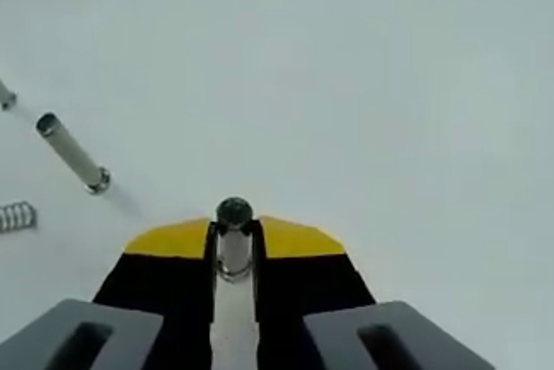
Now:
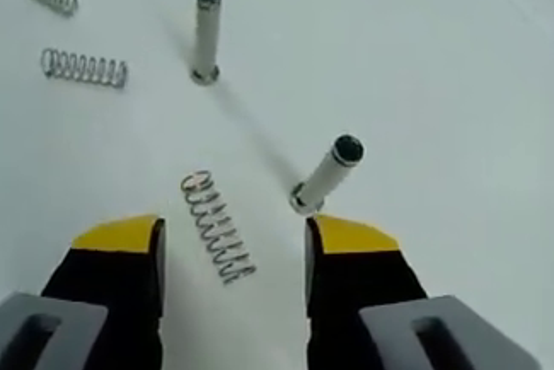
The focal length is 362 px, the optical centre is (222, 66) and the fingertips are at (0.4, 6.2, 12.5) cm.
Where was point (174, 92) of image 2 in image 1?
[76, 211]
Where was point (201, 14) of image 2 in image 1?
[50, 139]
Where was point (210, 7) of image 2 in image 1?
[54, 130]
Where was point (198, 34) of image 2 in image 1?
[62, 156]
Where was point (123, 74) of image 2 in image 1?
[31, 212]
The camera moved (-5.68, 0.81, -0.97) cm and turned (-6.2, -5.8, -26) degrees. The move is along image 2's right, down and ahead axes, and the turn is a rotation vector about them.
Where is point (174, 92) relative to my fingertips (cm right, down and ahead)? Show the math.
Same point in image 1: (76, 211)
Lens distortion: too large to triangulate
Depth ≈ 19.7 cm
Right of the camera = (x - centre x) * depth / focal length = (174 - 222) * 19.7 / 362 = -2.6 cm
Down from the camera = (y - centre y) * depth / focal length = (92 - 66) * 19.7 / 362 = 1.4 cm
From the fingertips = (right, down, depth) - fingertips = (-2.6, 1.4, 19.7) - (0.4, 6.2, 12.5) = (-3.0, -4.8, 7.2) cm
Between the fingers? no
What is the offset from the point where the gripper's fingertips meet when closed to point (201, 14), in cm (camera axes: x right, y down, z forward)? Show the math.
Same point in image 1: (50, 139)
Lens distortion: too large to triangulate
Depth ≈ 16.6 cm
Right of the camera = (x - centre x) * depth / focal length = (201 - 222) * 16.6 / 362 = -1.0 cm
Down from the camera = (y - centre y) * depth / focal length = (14 - 66) * 16.6 / 362 = -2.4 cm
From the fingertips = (right, down, depth) - fingertips = (-1.0, -2.4, 16.6) - (0.4, 6.2, 12.5) = (-1.4, -8.6, 4.1) cm
Between the fingers? no
